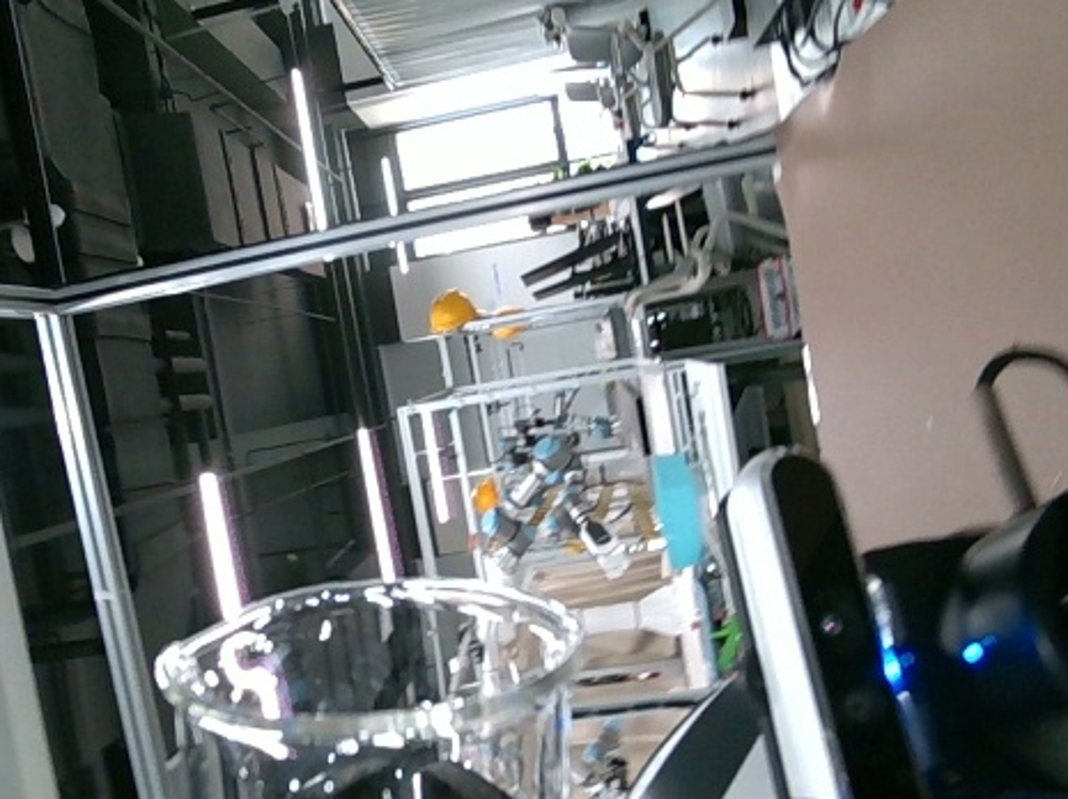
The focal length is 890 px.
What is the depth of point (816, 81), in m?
1.035
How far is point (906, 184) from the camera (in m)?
0.835
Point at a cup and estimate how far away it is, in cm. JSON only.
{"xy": [375, 728], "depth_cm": 9.4}
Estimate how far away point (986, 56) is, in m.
0.649
